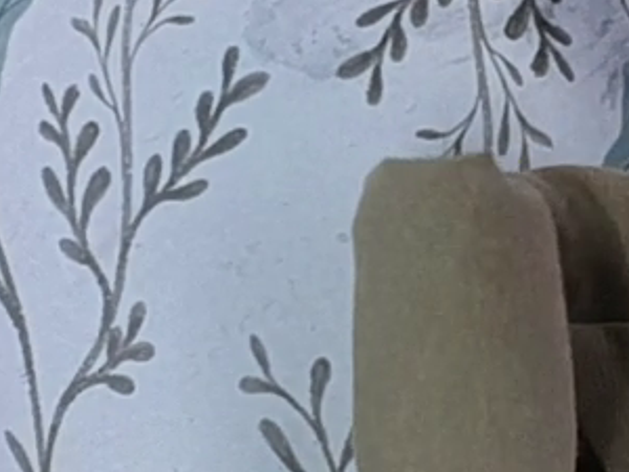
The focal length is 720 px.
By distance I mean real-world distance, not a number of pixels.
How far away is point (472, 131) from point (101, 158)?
0.056m

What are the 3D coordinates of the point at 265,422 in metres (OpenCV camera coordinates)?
(-0.008, 0.027, 0.102)

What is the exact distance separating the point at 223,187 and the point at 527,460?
0.058 meters

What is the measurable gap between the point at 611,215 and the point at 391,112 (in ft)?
0.115

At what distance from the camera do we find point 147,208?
0.347ft

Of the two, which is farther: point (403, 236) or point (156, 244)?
point (156, 244)

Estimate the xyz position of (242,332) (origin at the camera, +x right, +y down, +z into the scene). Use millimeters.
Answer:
(-11, 14, 103)

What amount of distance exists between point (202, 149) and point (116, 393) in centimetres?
3.9

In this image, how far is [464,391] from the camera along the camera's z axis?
72mm

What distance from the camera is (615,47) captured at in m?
0.101

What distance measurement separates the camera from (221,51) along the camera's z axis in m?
0.107

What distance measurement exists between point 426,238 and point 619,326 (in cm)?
3.5

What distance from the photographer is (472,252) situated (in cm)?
7.3

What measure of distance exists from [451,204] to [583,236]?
0.030 m

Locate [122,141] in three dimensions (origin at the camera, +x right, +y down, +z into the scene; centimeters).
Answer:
(-3.0, -1.4, 10.7)

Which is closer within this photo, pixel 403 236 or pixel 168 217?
pixel 403 236

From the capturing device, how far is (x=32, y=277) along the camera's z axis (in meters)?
0.107

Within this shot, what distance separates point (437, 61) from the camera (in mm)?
103

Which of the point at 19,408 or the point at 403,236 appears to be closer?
the point at 403,236

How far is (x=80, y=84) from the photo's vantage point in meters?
0.108

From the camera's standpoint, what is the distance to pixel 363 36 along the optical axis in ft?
0.344
